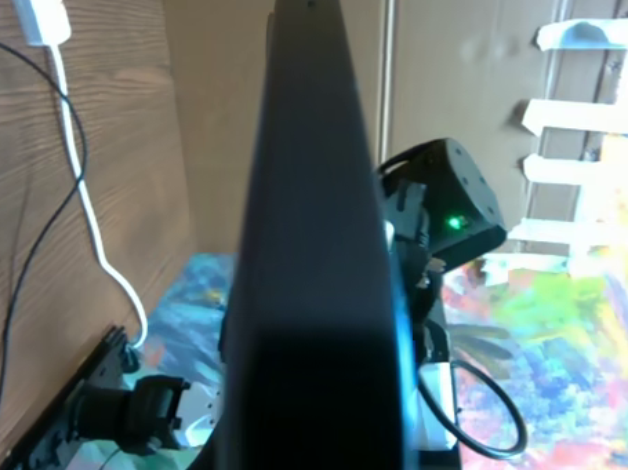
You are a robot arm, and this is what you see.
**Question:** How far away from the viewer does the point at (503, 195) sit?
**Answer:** Approximately 98.3 centimeters.

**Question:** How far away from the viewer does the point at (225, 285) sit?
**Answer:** Approximately 112.4 centimeters.

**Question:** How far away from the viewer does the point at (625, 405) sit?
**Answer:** Approximately 119.2 centimeters.

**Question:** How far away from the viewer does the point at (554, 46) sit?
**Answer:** Approximately 86.9 centimeters.

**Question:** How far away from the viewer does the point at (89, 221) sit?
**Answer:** Approximately 61.4 centimeters.

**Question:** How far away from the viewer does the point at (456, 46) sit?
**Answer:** Approximately 87.7 centimeters.

